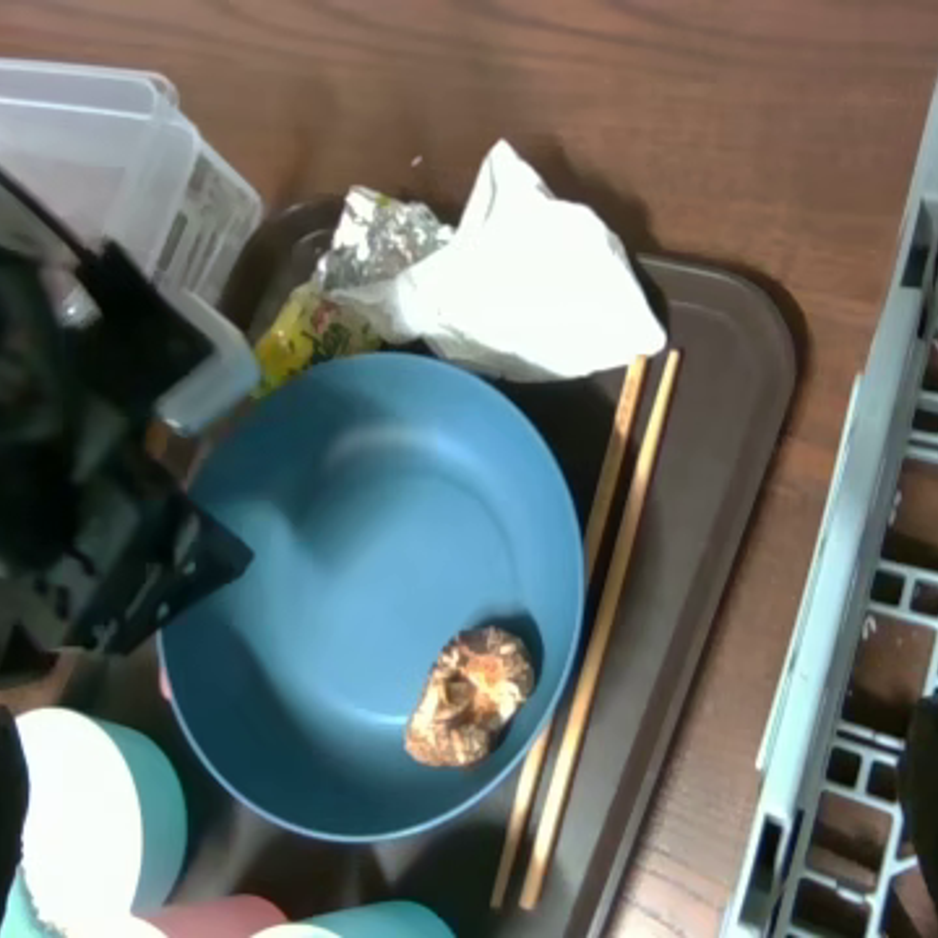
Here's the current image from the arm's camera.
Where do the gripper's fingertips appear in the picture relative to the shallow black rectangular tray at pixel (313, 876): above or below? Above.
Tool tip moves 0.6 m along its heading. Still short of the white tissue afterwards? No.
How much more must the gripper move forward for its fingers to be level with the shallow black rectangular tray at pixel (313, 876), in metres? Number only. 0.197
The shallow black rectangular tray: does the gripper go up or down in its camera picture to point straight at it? down
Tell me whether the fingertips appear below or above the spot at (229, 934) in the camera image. Above.
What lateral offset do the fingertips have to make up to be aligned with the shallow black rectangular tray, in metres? left 0.073
